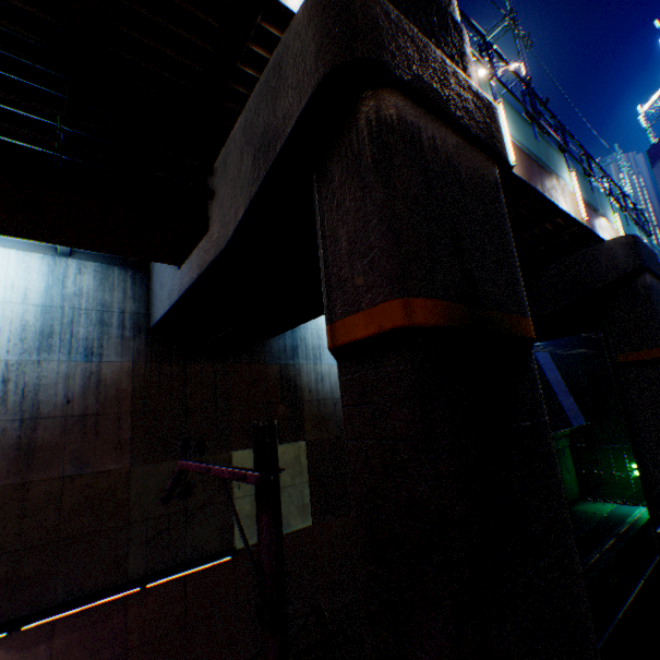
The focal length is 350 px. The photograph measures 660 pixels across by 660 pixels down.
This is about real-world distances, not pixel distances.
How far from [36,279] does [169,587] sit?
932cm

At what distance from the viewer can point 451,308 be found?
413cm

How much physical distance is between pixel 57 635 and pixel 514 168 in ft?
52.1

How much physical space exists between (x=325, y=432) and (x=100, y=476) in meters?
7.72

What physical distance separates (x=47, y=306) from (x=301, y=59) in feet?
30.5

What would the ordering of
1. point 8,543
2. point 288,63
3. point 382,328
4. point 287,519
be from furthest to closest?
point 287,519 > point 8,543 > point 288,63 > point 382,328

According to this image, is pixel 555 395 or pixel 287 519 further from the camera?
pixel 555 395

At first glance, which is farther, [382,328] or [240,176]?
[240,176]

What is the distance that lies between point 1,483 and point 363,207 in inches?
410

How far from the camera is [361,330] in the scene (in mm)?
4146

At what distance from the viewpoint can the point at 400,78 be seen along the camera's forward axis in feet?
14.9

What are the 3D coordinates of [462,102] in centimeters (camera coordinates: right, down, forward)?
(208, -359, 561)

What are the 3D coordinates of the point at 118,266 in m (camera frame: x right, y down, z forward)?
(-6.62, -1.95, 10.85)

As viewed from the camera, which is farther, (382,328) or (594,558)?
(594,558)

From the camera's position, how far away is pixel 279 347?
13762 millimetres

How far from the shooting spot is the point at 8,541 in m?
7.95

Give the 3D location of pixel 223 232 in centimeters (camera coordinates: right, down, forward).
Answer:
(-198, -178, 645)

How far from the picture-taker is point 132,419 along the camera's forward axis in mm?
10076

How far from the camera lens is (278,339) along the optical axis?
13.8 metres

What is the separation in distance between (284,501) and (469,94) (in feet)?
41.2

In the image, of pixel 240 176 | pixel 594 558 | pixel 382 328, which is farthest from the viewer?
pixel 594 558

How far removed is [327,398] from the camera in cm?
1461

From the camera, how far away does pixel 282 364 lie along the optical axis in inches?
537
